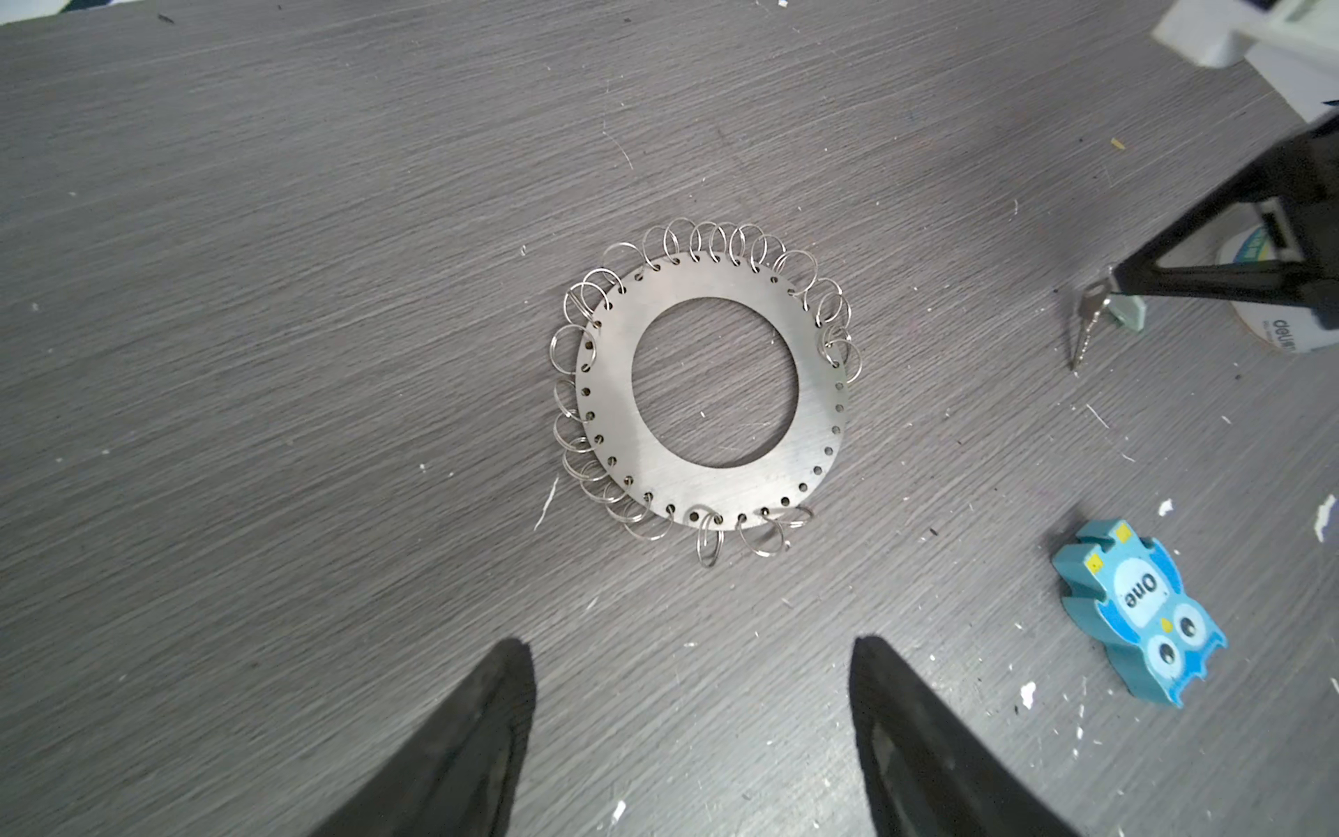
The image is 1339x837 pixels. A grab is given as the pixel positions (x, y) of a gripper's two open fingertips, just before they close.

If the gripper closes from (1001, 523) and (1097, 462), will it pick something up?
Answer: No

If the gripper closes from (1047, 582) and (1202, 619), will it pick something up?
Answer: Yes

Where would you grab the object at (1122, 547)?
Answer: [[1038, 547], [1165, 711]]

